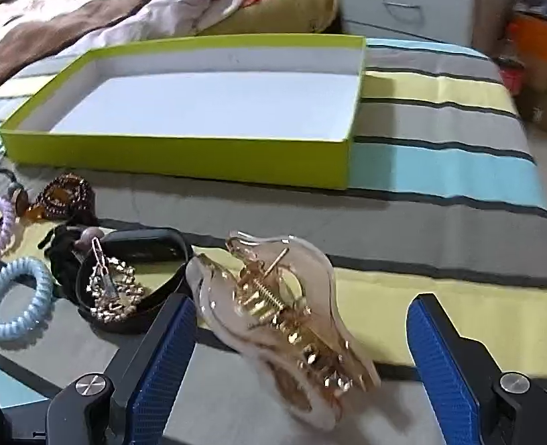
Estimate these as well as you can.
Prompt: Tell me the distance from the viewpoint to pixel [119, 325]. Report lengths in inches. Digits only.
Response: 6.8

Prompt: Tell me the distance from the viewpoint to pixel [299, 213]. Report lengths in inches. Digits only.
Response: 8.7

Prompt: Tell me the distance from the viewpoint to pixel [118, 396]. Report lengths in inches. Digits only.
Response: 3.0

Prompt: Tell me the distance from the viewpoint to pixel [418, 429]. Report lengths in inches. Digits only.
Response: 5.2

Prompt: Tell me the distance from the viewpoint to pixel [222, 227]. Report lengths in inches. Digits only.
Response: 8.6

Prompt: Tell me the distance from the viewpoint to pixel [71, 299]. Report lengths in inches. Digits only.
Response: 7.7

